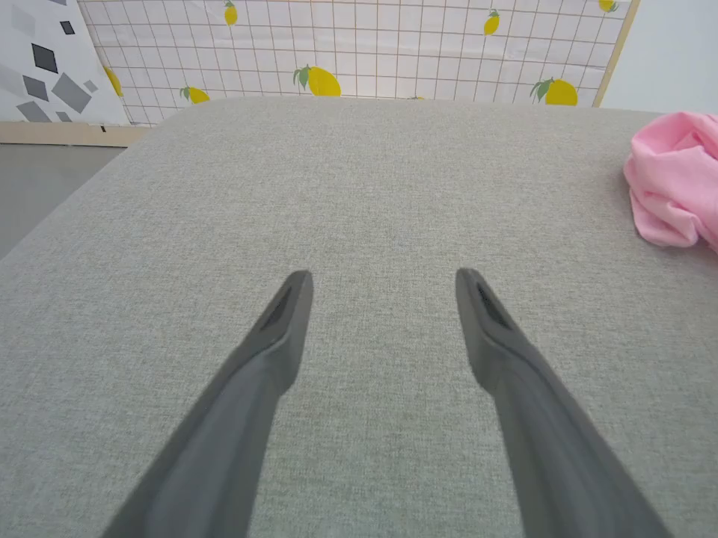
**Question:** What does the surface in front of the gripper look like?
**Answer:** It is a plain grey, finely speckled flat surface.

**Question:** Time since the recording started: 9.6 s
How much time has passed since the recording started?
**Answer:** 9.6 seconds have passed since the recording started.

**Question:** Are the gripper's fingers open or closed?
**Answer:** Open, with nothing between them

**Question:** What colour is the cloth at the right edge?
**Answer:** The cloth is pink.

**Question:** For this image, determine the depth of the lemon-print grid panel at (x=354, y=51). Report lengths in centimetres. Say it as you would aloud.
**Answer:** Eighty-five centimetres

